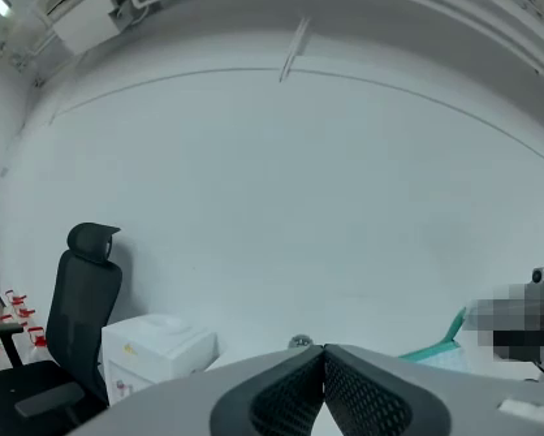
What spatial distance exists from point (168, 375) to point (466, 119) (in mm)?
1794

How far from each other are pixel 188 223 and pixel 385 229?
0.85m

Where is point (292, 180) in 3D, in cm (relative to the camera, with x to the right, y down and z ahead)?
(8.2, -16.1, 84.0)

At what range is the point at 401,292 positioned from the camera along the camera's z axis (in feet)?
2.05

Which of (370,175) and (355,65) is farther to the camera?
(355,65)

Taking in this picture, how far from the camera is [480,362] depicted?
427mm

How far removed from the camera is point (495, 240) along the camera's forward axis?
1.858 ft

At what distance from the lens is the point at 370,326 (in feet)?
2.04

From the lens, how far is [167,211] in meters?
0.94

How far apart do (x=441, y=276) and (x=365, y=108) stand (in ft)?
2.93

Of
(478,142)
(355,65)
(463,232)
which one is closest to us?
(463,232)

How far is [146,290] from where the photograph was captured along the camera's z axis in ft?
2.83

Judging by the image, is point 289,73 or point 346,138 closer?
point 346,138

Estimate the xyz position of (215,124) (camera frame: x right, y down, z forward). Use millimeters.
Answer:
(-302, -480, 1010)

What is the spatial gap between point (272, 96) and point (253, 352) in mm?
1202

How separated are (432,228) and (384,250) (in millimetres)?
256

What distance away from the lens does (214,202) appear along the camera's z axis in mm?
889

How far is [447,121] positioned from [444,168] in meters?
0.34

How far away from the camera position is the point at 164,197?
0.96 meters

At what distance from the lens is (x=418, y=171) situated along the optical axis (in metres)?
0.74

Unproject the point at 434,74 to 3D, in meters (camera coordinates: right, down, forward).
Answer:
(0.965, -1.001, 0.879)

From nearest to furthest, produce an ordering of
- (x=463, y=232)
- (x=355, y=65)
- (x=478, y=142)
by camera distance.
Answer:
(x=463, y=232) < (x=478, y=142) < (x=355, y=65)

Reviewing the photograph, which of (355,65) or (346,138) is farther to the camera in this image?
(355,65)
